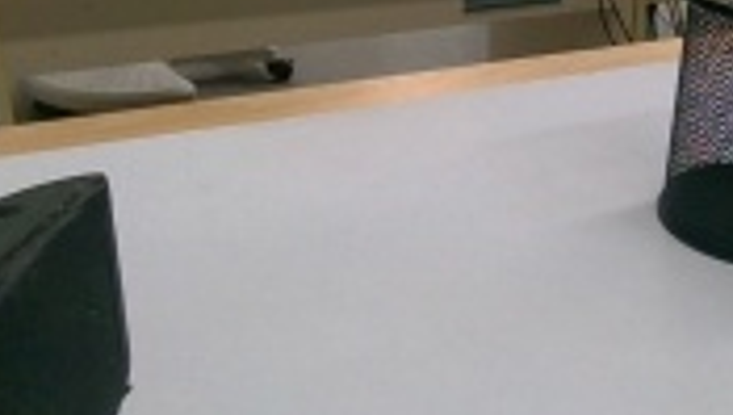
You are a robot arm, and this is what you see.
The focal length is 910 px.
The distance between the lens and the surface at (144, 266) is 35 centimeters.
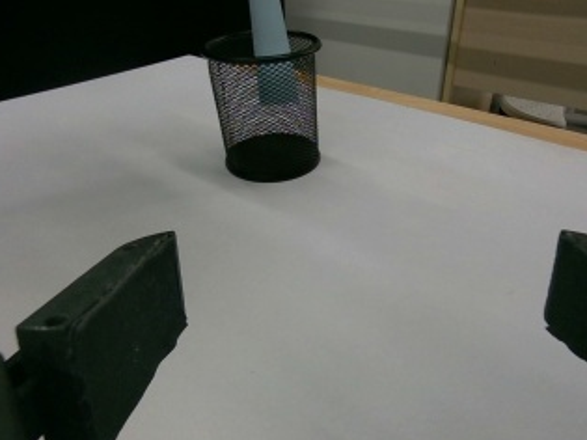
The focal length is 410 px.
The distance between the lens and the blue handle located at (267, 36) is 32 centimeters.
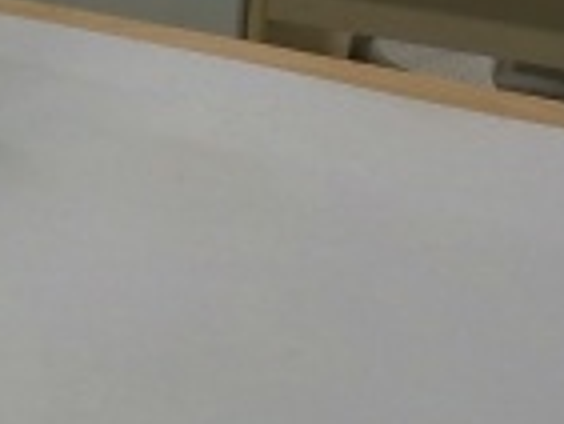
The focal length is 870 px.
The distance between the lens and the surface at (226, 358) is 26 centimeters.
